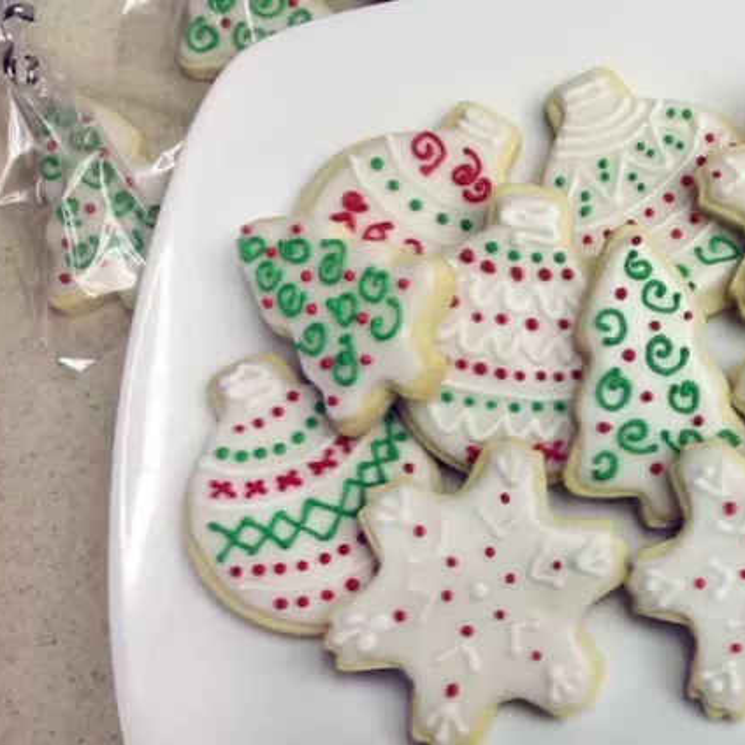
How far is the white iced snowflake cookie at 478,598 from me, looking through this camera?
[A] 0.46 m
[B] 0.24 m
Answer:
A
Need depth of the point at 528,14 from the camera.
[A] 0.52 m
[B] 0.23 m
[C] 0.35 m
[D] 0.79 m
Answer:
A
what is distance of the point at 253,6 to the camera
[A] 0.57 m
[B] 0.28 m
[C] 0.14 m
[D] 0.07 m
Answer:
A
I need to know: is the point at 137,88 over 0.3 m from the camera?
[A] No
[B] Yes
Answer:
B
